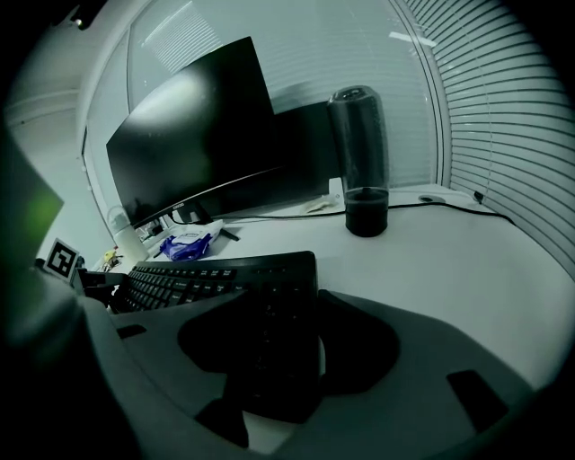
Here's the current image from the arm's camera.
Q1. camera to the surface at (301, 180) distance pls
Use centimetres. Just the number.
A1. 36.6

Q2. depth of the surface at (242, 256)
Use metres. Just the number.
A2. 0.232

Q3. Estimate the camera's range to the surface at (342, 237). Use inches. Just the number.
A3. 8.2

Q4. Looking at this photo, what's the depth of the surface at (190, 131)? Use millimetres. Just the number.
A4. 238

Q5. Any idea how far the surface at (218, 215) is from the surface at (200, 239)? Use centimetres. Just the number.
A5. 24.3

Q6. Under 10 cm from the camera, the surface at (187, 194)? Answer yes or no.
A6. no

